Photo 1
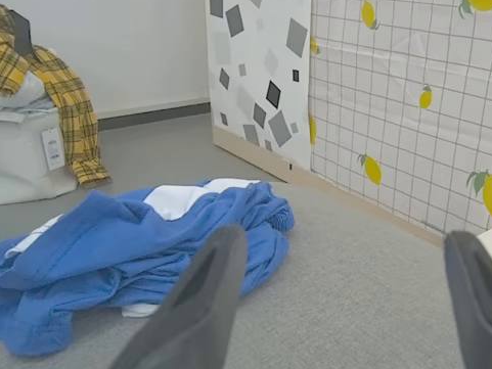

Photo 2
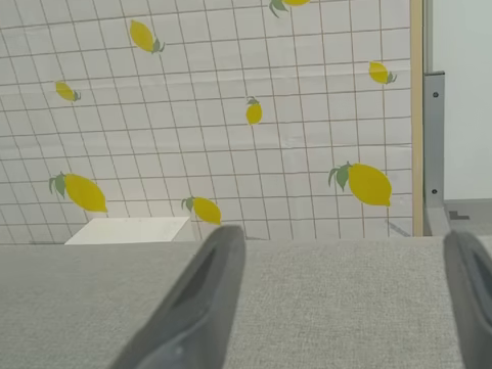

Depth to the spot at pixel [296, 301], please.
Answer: 14.7 inches.
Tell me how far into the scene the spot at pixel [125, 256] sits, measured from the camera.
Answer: 19.4 inches.
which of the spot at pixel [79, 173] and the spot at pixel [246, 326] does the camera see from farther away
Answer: The spot at pixel [79, 173].
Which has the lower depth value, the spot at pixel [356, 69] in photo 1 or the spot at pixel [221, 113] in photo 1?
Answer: The spot at pixel [356, 69] in photo 1.
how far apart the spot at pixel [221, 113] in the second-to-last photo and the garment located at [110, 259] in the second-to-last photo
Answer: 54.4 inches.
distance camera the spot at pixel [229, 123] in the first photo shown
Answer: 66.2 inches.
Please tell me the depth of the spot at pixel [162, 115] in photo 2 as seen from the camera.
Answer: 38.8 inches.
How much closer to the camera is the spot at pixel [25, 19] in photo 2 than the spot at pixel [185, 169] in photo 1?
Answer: 25.5 inches.
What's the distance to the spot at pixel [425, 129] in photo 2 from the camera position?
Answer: 38.8 inches.
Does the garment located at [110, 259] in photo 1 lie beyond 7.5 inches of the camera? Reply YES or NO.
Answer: YES.
